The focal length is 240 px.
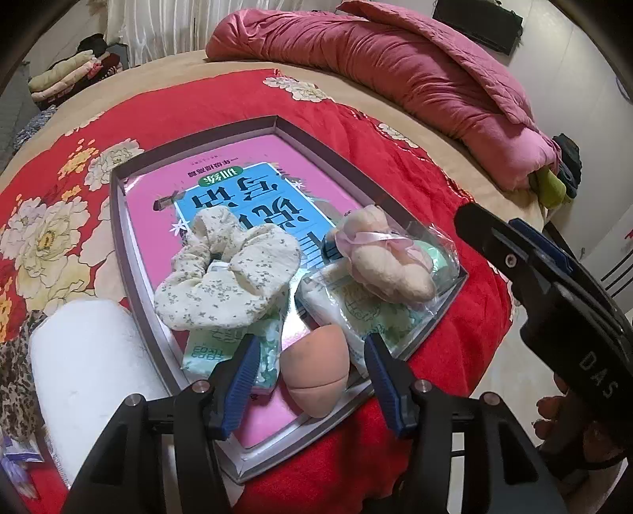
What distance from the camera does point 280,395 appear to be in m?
0.136

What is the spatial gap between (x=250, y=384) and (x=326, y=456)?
3.03 inches

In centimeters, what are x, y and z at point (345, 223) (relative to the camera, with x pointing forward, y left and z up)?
(15.2, -2.0, 3.3)

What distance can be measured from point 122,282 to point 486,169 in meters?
0.622

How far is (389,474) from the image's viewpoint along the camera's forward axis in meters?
0.116

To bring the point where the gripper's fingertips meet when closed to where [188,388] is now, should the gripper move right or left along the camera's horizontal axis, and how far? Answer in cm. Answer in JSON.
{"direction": "left", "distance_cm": 4.5}

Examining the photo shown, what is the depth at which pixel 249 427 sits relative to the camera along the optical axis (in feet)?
0.397

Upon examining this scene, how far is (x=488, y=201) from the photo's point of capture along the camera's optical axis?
32.1 centimetres

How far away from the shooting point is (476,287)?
0.212 m

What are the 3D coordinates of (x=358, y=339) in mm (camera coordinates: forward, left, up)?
(136, -26, -36)

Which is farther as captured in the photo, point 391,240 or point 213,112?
point 213,112

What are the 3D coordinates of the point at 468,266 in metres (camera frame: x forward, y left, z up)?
(0.224, -0.166, 0.011)

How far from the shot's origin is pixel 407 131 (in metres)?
0.394

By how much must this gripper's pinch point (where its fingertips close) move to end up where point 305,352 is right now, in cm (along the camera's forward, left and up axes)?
(-1.3, 0.4, -0.3)

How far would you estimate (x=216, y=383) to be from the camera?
0.255 ft

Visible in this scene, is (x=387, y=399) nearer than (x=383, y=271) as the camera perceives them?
Yes

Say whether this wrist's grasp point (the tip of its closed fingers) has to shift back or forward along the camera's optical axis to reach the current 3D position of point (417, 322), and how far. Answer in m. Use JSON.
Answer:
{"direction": "forward", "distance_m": 0.021}

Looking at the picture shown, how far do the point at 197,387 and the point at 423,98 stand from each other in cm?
64.3

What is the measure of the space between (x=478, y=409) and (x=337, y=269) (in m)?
0.119

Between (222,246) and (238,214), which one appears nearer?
(222,246)

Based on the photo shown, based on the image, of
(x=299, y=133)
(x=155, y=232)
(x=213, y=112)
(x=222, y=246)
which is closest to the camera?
(x=222, y=246)

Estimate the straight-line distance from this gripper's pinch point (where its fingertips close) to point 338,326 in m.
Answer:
0.015

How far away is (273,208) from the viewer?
215mm

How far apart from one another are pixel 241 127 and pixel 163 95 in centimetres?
33.4

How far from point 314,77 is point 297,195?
1.948 ft

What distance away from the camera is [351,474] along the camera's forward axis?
115mm

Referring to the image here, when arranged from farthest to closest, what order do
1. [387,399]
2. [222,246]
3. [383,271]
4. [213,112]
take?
[213,112] > [222,246] > [383,271] > [387,399]
